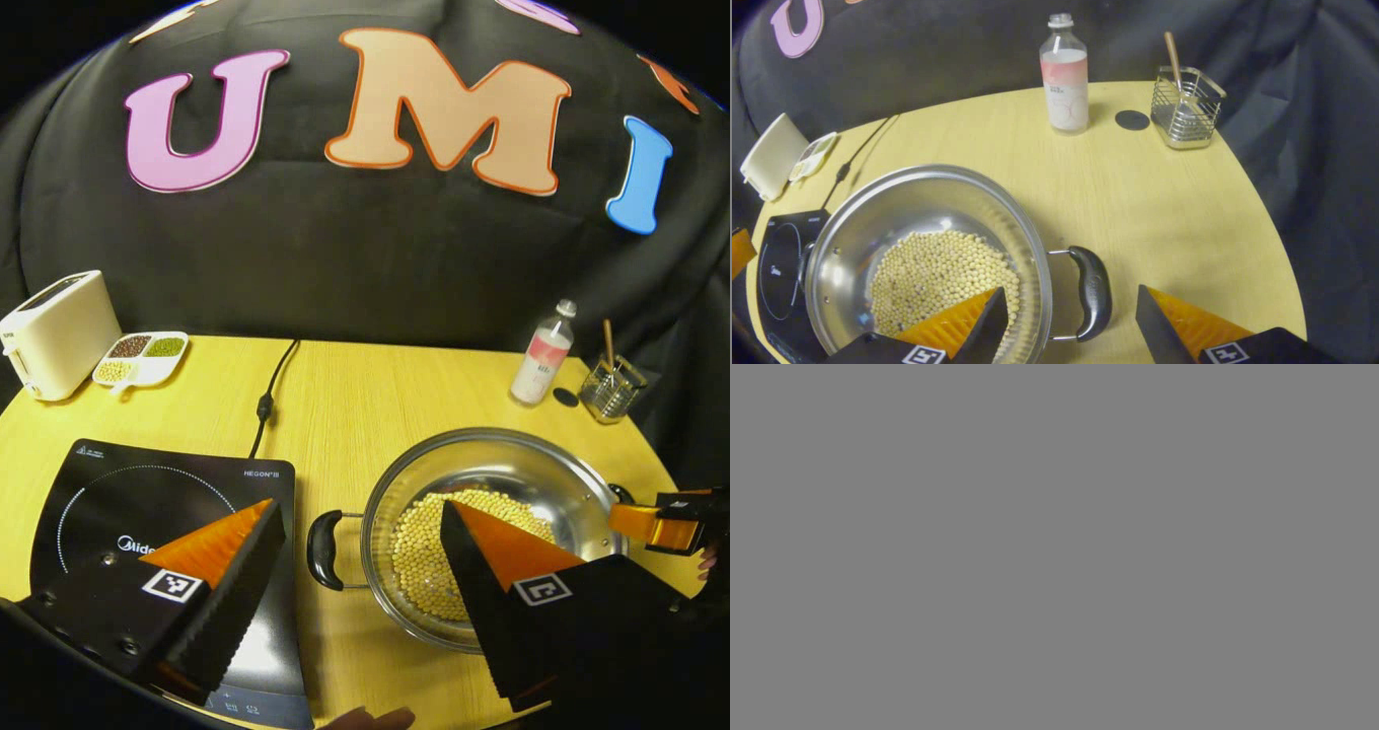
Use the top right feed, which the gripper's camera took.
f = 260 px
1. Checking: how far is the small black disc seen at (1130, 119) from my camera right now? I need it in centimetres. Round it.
38 centimetres
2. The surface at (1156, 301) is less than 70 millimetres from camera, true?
no
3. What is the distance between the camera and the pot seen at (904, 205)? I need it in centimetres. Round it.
26 centimetres
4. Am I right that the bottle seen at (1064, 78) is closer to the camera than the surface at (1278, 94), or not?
yes
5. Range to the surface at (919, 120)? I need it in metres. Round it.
0.46 metres
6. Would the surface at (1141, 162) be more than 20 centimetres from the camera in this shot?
yes
